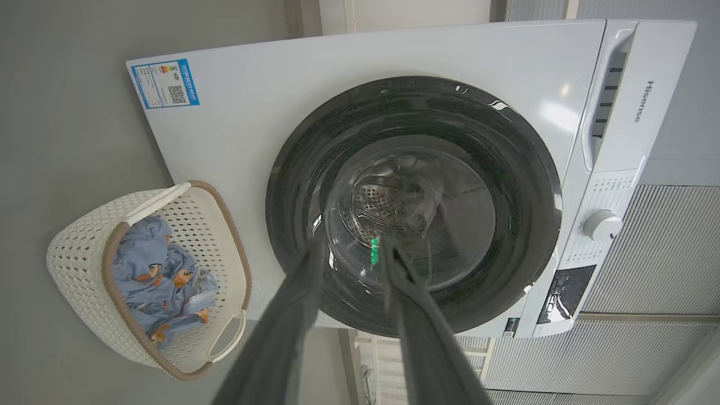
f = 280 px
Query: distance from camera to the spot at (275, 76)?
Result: 38.0cm
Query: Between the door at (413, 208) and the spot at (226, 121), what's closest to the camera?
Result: the spot at (226, 121)
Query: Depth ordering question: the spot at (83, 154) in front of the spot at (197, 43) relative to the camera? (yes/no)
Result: yes
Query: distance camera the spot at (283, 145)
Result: 40.1cm
